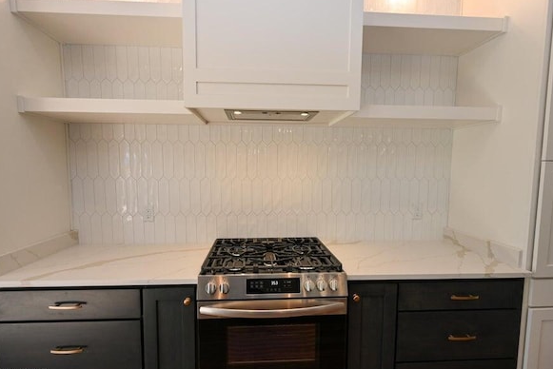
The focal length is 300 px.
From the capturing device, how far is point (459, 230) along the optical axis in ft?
6.30

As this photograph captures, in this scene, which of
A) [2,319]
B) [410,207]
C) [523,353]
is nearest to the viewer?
[2,319]

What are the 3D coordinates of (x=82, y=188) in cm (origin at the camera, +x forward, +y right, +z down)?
(181, -120, 3)

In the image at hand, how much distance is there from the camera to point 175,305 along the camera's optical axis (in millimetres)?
1304

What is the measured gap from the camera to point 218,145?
1.88 meters

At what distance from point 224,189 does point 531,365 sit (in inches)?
72.6

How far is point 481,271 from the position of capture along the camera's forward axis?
143 centimetres

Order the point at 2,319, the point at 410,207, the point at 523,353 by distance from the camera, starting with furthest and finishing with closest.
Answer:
the point at 410,207
the point at 523,353
the point at 2,319

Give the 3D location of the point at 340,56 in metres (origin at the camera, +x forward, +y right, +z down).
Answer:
(1.37, 0.29, -0.58)

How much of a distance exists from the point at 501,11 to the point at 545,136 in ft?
2.39

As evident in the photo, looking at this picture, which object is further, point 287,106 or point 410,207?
point 410,207

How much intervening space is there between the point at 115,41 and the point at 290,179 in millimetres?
1308

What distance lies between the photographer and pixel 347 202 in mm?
1983

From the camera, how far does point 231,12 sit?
130cm

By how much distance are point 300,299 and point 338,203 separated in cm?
82

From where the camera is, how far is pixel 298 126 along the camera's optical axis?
1920mm

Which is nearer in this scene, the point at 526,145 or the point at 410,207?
the point at 526,145

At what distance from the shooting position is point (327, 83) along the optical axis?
1.37m

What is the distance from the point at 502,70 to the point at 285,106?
3.88 ft

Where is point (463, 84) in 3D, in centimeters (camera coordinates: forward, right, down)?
(191, 117, -63)

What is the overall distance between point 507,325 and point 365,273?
744mm

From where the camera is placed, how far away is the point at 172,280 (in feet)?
4.22

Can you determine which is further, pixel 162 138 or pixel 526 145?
pixel 162 138
